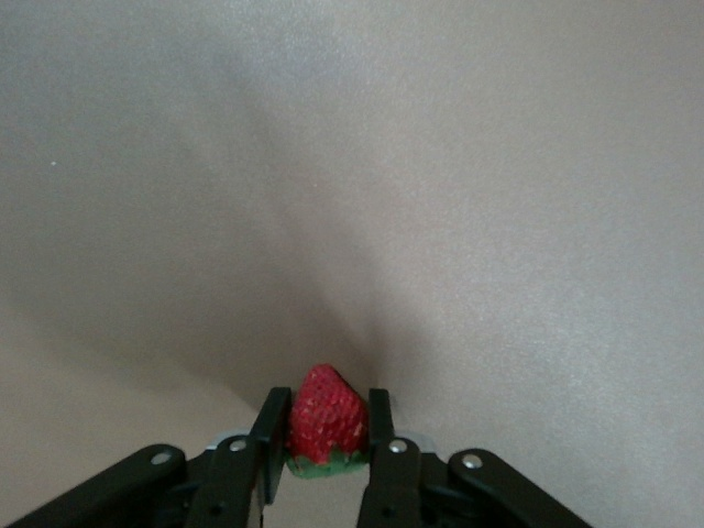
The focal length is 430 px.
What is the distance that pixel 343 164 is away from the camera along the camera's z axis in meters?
0.15

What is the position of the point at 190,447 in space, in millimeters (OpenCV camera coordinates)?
(-64, 69, 165)

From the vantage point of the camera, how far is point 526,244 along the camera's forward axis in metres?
0.15

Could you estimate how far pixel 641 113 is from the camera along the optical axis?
14.0cm

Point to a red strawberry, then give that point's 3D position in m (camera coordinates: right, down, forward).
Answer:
[326,415], at (-0.009, 0.047, 0.137)

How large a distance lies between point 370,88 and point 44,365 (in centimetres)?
16.0

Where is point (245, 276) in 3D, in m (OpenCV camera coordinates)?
(-0.040, 0.003, 0.154)

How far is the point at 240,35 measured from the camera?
14.2 centimetres

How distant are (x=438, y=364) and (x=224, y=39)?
5.33 inches

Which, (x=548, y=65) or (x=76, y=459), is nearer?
(x=548, y=65)

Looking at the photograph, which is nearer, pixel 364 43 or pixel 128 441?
pixel 364 43

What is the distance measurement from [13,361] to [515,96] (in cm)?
20.8

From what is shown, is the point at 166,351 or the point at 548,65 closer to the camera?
the point at 548,65

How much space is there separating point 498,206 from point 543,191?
1.6 cm

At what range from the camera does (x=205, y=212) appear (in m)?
0.15

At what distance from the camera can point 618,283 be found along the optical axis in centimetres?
14.9

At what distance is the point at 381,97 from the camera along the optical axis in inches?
5.62

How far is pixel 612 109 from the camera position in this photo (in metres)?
0.14
